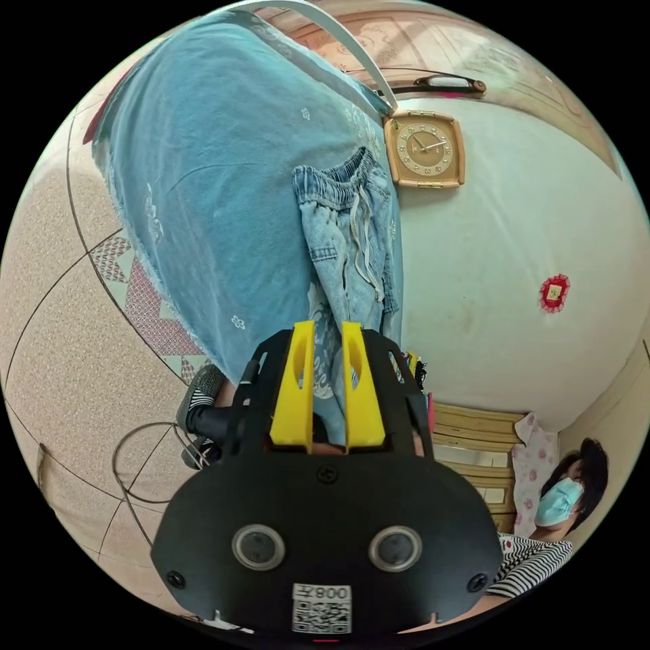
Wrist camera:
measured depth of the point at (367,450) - 0.060m
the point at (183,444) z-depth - 0.517m
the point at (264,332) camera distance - 0.268m
